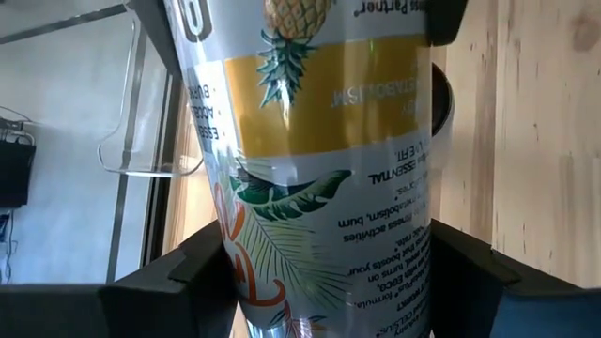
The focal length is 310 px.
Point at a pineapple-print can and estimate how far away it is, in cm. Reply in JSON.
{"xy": [305, 69], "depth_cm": 5.5}
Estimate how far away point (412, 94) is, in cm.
6.3
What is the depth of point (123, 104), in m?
1.912
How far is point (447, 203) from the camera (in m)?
0.291
